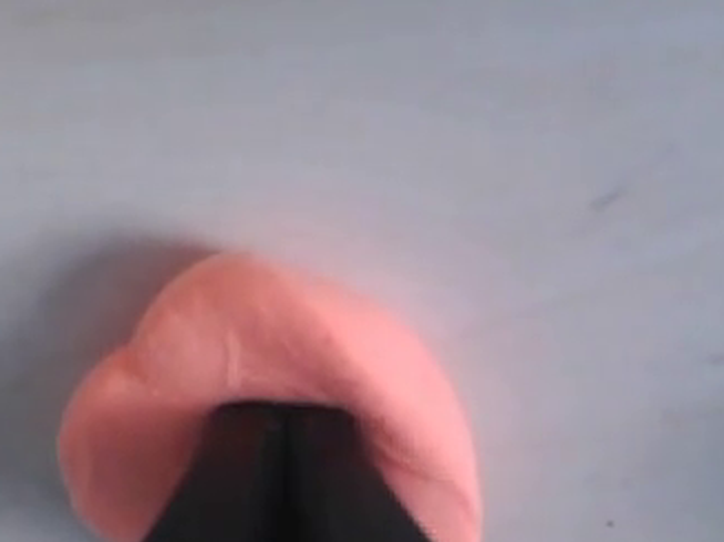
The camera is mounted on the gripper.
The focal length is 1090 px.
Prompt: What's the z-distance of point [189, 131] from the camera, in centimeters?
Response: Its depth is about 11.6 cm.

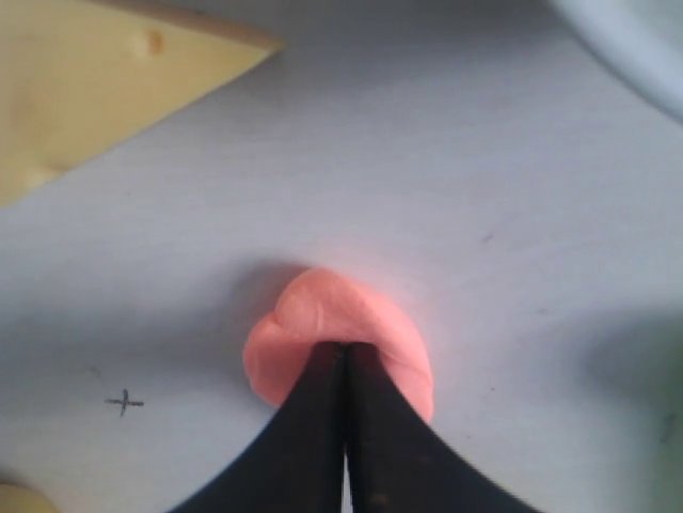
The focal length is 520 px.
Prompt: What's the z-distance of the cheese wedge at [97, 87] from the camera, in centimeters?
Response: Its depth is about 8.4 cm.

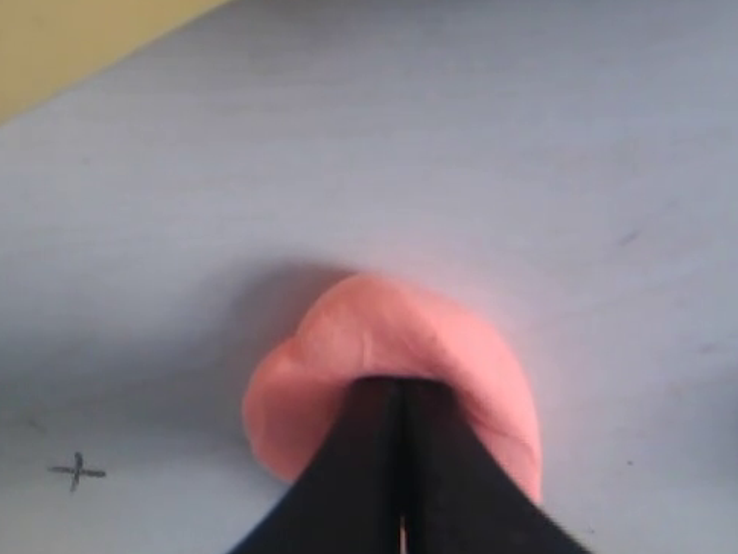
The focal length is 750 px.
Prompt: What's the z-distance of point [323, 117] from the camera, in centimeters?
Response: Its depth is about 11.1 cm.

